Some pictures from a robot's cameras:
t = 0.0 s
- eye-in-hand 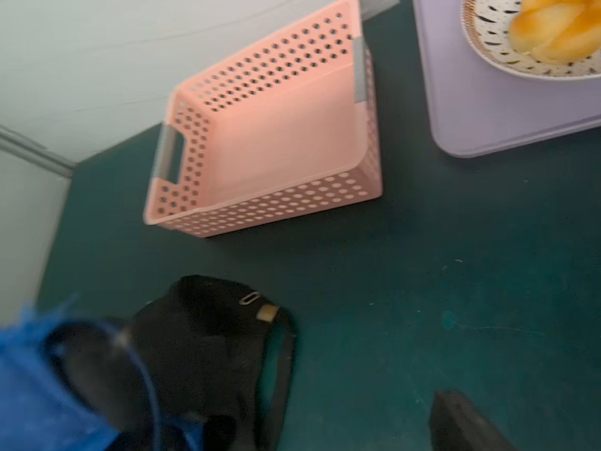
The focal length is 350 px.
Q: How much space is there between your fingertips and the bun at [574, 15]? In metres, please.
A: ~0.382m
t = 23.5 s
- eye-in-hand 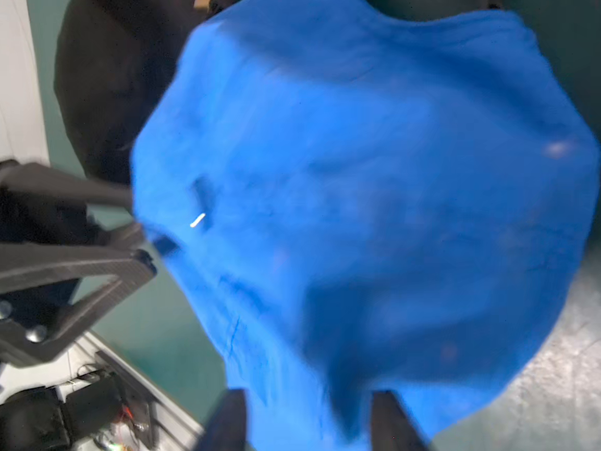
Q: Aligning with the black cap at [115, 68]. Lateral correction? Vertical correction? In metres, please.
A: Left: 0.141m, up: 0.060m
